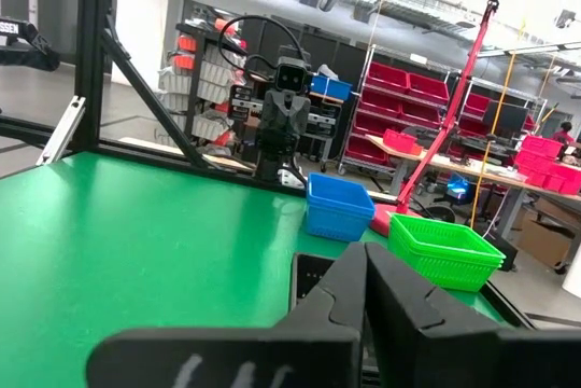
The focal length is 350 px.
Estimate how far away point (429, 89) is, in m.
4.456
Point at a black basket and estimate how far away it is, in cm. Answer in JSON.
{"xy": [311, 265], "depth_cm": 37.7}
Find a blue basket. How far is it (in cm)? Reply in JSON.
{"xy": [340, 211], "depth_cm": 56.4}
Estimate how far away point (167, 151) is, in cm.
75.2
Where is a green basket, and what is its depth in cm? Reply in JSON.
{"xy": [448, 252], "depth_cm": 48.9}
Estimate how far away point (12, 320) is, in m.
0.276
